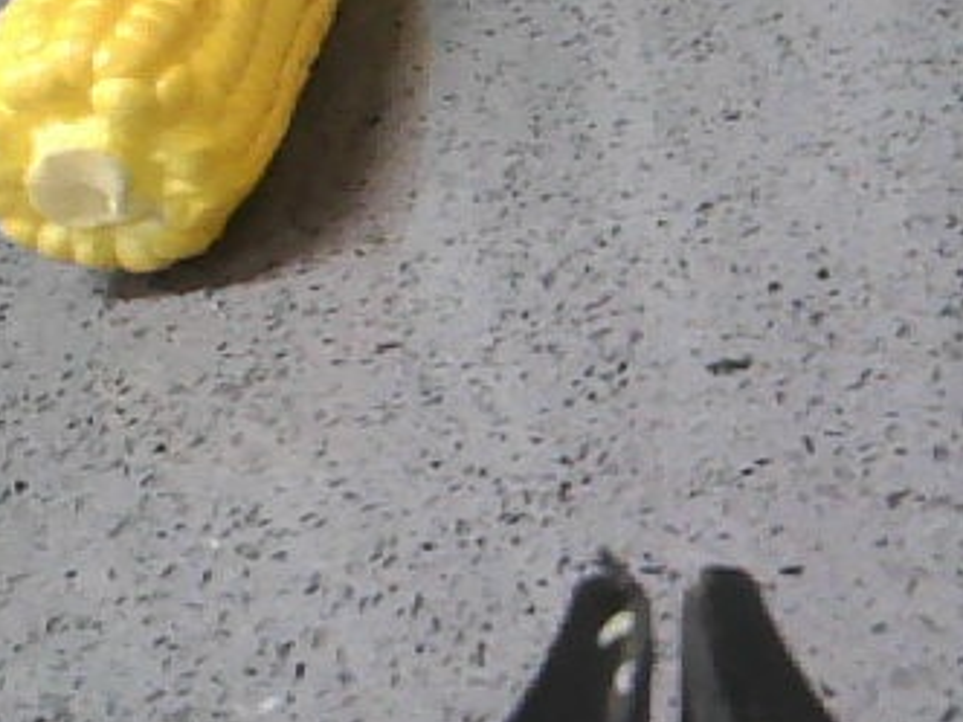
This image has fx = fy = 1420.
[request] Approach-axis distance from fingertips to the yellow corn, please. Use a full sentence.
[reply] In the gripper's forward direction, the gap from the tips to the yellow corn measures 4.6 in.
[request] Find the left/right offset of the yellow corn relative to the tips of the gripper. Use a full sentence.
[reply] In the left-right direction, the yellow corn is displaced from the claw by 3.1 in left.
